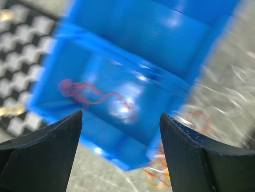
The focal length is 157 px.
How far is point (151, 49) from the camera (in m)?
0.329
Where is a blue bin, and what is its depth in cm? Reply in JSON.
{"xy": [171, 40], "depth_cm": 32.0}
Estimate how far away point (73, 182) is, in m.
0.384
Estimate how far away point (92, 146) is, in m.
0.247
